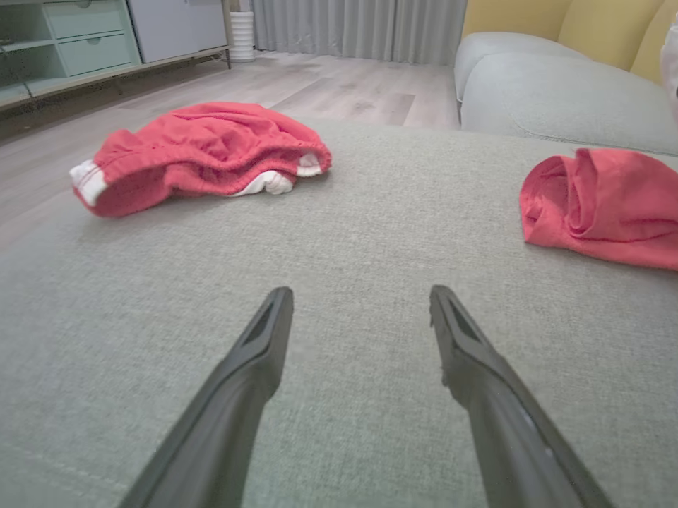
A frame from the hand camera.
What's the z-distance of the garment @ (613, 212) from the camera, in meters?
Around 0.201 m.
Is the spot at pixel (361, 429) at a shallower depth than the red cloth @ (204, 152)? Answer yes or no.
yes
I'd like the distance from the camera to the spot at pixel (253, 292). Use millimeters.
199 mm or so.
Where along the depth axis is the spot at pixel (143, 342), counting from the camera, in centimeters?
17.9 cm from the camera.
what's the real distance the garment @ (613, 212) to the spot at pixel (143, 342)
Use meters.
0.278 m or so.
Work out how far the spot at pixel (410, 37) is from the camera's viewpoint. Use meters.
Roughly 3.250 m from the viewpoint.
